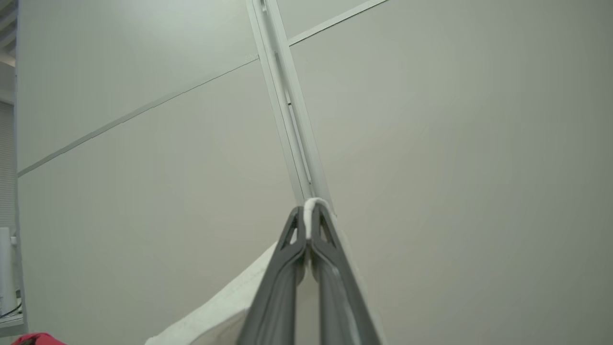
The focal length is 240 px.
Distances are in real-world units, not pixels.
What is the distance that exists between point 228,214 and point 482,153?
1.668ft

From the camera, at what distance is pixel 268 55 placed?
513mm

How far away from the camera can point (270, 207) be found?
0.50 meters

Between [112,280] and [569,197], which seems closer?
[569,197]

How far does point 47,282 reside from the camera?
68.3 cm

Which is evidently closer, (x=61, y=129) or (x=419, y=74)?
(x=419, y=74)

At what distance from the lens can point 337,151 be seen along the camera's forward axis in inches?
18.82

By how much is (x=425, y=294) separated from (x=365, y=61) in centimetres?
46.4

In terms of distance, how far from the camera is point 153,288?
1.879 feet

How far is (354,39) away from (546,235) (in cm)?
50.0

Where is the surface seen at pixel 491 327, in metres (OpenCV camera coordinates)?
(0.321, 0.236, 0.396)

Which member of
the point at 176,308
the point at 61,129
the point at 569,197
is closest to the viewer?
the point at 569,197

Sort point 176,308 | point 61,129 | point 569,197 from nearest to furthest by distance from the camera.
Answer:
point 569,197 → point 176,308 → point 61,129

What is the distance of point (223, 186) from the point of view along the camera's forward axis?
529 mm

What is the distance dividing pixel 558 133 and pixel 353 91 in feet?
1.17

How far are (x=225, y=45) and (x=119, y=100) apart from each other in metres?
0.34

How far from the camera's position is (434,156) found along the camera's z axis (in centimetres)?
42.9

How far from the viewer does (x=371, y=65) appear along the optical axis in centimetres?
46.7

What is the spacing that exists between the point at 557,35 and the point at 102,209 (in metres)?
1.06

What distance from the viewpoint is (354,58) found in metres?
0.48

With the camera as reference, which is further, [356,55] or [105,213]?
[105,213]

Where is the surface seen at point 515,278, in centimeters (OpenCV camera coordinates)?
(35.7, 14.9, 39.0)

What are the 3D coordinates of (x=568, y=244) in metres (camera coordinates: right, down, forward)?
(0.431, 0.088, 0.367)
